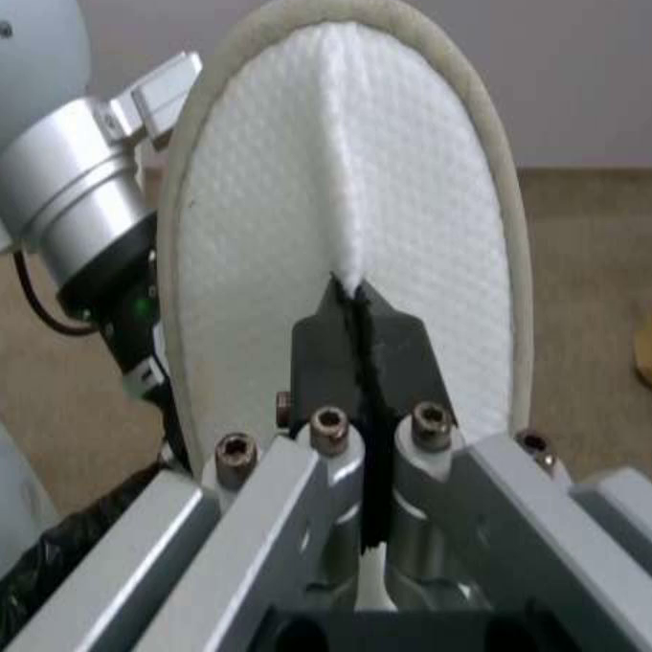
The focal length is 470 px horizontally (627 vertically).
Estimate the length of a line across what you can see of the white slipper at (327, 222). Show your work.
Actual size: about 11.5 cm
Opposite edges: (157, 241), (520, 201)
Size in the image = sqrt((520 - 157)^2 + (241 - 201)^2) = 365 px
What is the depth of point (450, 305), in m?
0.146
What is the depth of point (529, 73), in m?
1.082
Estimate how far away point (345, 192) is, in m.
0.130
